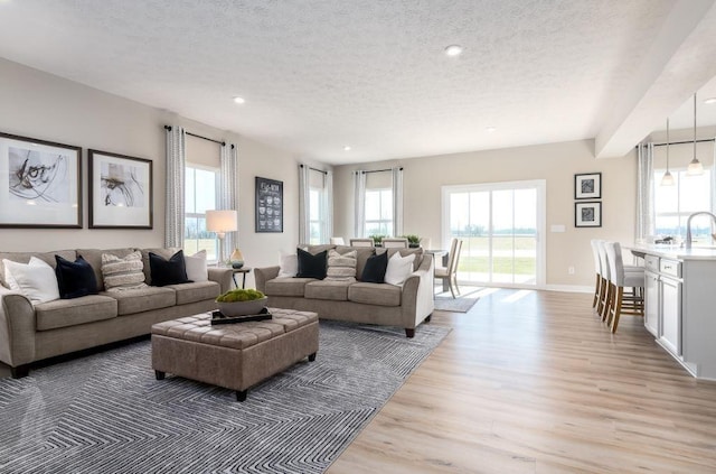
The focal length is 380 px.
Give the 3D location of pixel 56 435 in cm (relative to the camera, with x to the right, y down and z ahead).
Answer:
(-159, 105, 199)

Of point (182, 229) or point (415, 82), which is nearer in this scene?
point (415, 82)

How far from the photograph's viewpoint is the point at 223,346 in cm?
240

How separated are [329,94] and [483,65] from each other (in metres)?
1.70

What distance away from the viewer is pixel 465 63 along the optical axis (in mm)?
3504

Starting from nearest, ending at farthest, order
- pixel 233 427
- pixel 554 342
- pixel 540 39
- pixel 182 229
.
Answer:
pixel 233 427
pixel 540 39
pixel 554 342
pixel 182 229

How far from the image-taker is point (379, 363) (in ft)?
10.1

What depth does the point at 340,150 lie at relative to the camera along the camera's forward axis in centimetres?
725

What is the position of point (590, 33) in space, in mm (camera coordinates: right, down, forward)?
(1830, -1605, 2967)

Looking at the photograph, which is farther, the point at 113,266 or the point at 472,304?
the point at 472,304

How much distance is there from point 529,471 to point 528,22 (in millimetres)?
2941

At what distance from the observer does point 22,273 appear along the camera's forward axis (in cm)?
308

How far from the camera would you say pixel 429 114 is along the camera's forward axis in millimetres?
5055

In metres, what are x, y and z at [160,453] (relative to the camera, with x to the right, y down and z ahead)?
(-0.96, 1.05, 1.83)

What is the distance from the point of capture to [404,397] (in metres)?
2.46

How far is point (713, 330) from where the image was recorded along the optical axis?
8.86 ft

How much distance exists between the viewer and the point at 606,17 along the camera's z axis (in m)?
2.75

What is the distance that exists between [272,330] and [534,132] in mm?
5376

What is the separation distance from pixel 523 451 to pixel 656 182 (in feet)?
20.2

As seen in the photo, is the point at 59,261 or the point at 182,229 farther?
the point at 182,229

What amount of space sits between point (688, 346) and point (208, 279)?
4.61 m

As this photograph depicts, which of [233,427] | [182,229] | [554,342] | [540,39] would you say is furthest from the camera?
[182,229]

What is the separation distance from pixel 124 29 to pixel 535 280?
6.98 meters
